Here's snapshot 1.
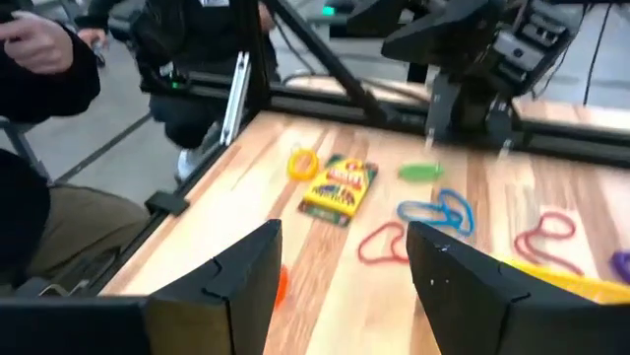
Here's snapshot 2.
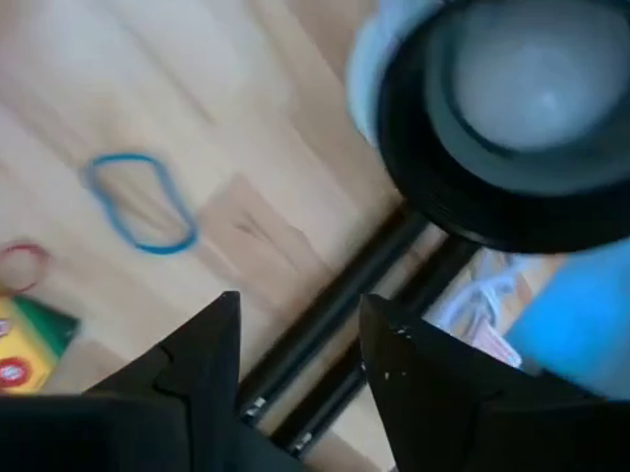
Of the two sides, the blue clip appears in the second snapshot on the left.
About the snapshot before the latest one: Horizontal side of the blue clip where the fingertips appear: left
